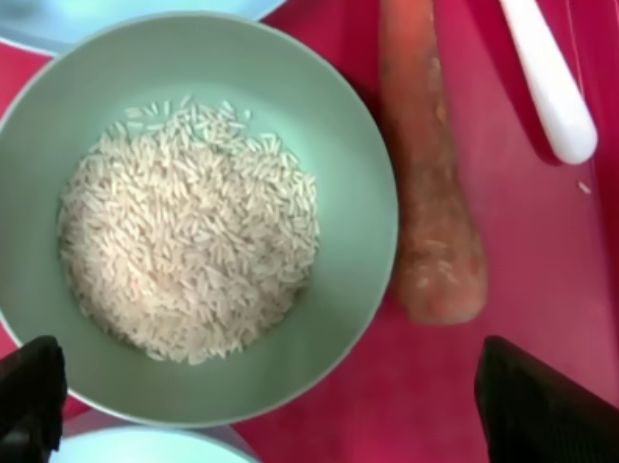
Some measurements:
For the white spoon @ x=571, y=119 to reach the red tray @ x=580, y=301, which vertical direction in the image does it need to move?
down
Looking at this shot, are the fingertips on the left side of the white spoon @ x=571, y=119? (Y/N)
Y
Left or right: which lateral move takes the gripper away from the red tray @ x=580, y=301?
left
